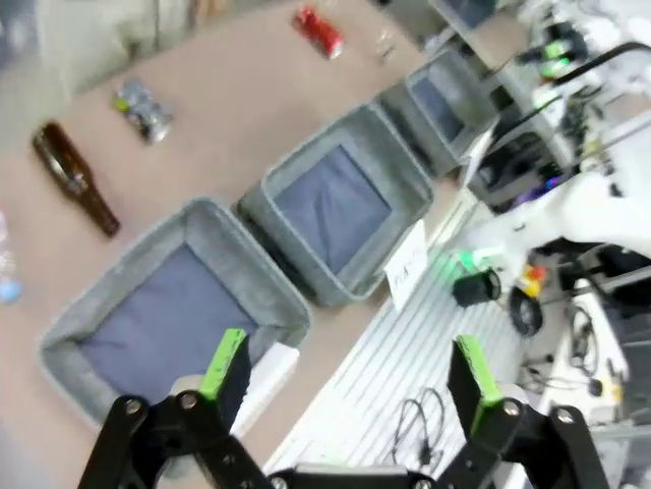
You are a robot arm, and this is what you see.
Prompt: What's the camera's distance to pixel (228,285)? (in centimetres) Just the number.
Response: 50.8

Prompt: What is the distance between the camera and pixel (532,243)? (in centimetres) Just the number.
Response: 84.5

Prompt: Check: pixel (451,175) nearer than 30 centimetres to camera? Return a boolean.
Response: False

